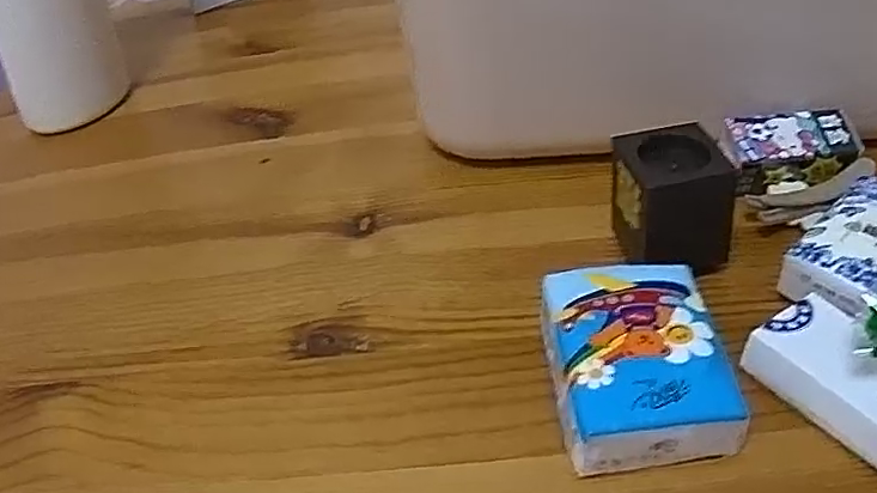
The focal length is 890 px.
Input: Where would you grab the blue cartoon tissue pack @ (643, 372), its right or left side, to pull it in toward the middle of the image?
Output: left
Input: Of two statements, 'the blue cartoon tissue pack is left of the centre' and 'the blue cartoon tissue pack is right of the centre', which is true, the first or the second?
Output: the second
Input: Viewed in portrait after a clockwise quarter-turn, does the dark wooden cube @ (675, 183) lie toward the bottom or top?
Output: bottom
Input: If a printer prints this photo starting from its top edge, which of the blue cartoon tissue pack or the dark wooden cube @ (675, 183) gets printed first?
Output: the dark wooden cube
